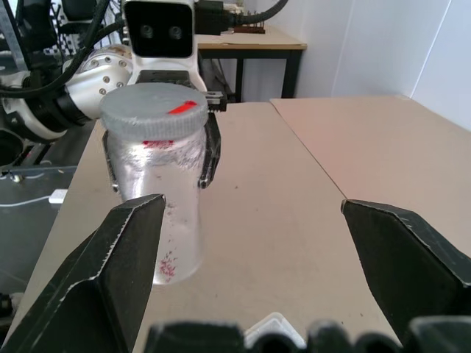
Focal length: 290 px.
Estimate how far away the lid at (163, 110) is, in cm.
12.9
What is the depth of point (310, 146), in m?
0.544
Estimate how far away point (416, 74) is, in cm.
78.9
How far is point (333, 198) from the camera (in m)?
0.415
